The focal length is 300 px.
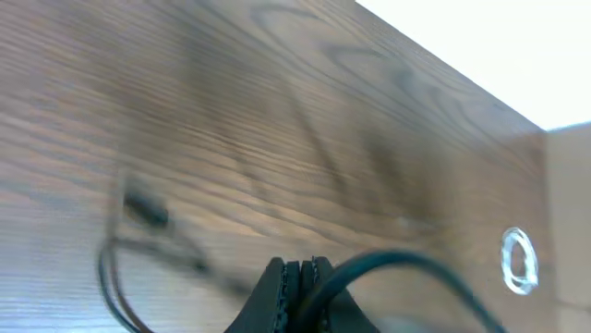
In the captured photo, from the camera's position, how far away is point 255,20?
0.339 m

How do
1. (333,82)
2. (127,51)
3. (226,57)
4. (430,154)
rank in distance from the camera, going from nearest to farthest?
1. (127,51)
2. (226,57)
3. (333,82)
4. (430,154)

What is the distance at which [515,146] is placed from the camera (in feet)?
2.182

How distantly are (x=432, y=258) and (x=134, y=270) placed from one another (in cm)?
39.8

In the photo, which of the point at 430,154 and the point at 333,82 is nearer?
the point at 333,82

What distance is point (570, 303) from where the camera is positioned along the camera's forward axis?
2.151 ft

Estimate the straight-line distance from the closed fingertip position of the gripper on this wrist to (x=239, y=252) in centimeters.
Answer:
21.1

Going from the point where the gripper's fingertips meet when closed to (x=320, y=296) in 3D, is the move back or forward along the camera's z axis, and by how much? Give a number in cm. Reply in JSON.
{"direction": "back", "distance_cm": 2.6}

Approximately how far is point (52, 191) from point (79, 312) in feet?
0.301

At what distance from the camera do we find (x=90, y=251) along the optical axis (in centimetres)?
22.9

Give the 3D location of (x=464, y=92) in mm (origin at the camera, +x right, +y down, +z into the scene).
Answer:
(319, -143, 573)

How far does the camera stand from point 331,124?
0.378 m

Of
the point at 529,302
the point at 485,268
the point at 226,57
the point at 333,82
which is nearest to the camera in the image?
the point at 226,57

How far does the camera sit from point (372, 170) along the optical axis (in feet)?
1.333

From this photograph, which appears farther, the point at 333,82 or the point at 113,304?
the point at 333,82

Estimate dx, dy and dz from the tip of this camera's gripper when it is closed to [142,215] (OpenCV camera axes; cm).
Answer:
(-13.0, 0.6, 15.7)

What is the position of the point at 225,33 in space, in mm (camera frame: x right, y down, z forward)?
(-76, -141, 316)

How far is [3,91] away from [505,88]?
75.5 centimetres

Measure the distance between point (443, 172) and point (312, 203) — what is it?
0.273m

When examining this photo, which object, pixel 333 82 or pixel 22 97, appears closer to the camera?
pixel 22 97

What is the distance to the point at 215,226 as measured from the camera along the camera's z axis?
0.931ft

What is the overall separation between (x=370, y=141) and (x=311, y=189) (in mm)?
121

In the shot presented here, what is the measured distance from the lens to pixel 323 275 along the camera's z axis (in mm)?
80

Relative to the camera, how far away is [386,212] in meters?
0.410

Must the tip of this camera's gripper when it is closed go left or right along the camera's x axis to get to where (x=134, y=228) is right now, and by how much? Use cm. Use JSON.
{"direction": "left", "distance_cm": 13.5}

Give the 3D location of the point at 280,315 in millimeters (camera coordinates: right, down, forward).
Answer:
(-4, 33, 66)

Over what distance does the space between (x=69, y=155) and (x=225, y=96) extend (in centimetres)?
14.3
